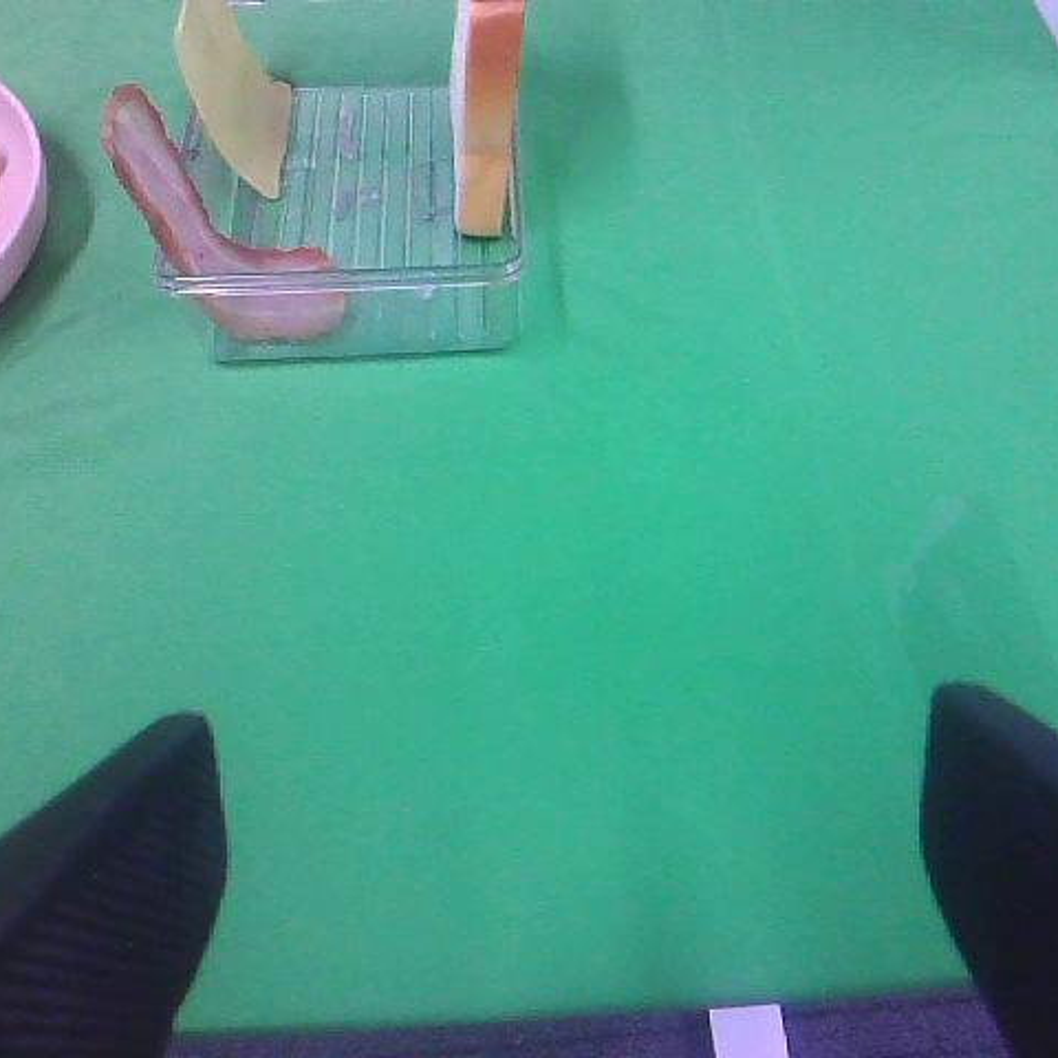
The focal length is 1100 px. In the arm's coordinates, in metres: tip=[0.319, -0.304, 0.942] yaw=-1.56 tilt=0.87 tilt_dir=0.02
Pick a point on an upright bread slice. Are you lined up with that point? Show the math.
Upright bread slice: at (486, 113)
Going straight down, the gripper lands at: (544, 973)
Offset right in the image ≈ -0.022 m
Offset up in the image ≈ 0.295 m
Image right, in the arm's axes = (cos(yaw), sin(yaw)) = (cos(-1.56), sin(-1.56)) = (0.011, -1.000)
Image up, in the arm's axes = (-sin(yaw), cos(yaw)) = (1.000, 0.011)
Move = offset right · image right + offset up · image up = -0.022 · (0.011, -1.000) + 0.295 · (1.000, 0.011) = (0.295, 0.025) m
Target = tip + move = (0.319, -0.304) + (0.295, 0.025) = (0.614, -0.279) m
Distance to move = √(0.295² + 0.025²) = 0.296 m
Lined up (within 0.02 m)? 0.296 ≥ 0.02, so no
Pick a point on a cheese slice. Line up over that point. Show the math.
Cheese slice: at (230, 100)
Going straight down, the gripper lands at: (544, 973)
Offset right in the image ≈ -0.131 m
Offset up in the image ≈ 0.340 m
Image right, in the arm's axes = (cos(yaw), sin(yaw)) = (cos(-1.56), sin(-1.56)) = (0.011, -1.000)
Image up, in the arm's axes = (-sin(yaw), cos(yaw)) = (1.000, 0.011)
Move = offset right · image right + offset up · image up = -0.131 · (0.011, -1.000) + 0.340 · (1.000, 0.011) = (0.339, 0.135) m
Target = tip + move = (0.319, -0.304) + (0.339, 0.135) = (0.658, -0.169) m
Distance to move = √(0.339² + 0.135²) = 0.365 m
Lined up already (within 0.02 m)? 0.365 ≥ 0.02, so no
